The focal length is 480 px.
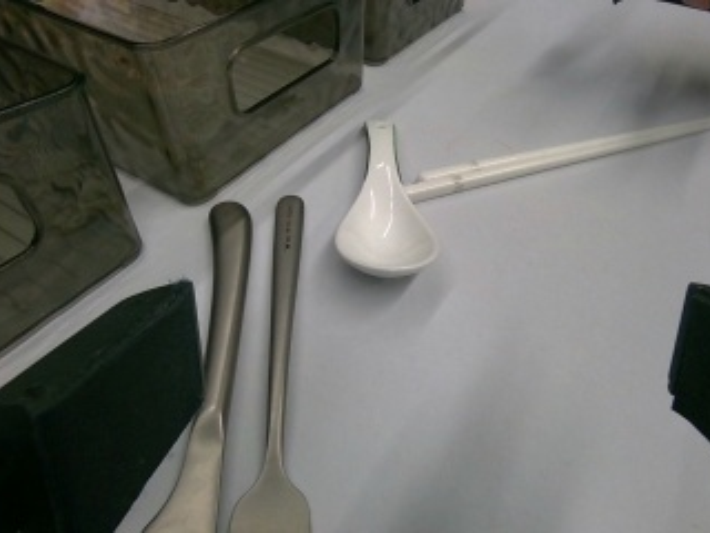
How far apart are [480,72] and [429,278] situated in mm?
200

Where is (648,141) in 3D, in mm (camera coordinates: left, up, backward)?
(-182, 78, -284)

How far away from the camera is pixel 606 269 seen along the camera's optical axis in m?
0.214

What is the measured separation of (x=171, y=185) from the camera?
0.760 ft

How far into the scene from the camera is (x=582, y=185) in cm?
25.5

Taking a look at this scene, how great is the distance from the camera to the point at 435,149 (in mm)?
273

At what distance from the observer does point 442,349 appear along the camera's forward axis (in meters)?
0.185

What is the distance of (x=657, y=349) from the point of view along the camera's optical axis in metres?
0.186

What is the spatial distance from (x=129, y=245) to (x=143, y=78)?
0.067 meters

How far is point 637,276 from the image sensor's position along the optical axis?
21.2 centimetres

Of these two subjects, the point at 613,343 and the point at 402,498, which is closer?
the point at 402,498

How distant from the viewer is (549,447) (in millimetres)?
160

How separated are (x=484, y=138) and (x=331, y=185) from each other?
101 mm

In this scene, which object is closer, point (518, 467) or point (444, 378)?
point (518, 467)

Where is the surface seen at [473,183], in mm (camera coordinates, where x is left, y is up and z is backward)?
(-63, 44, -250)

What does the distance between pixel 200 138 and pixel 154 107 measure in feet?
0.077

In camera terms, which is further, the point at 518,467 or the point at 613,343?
the point at 613,343
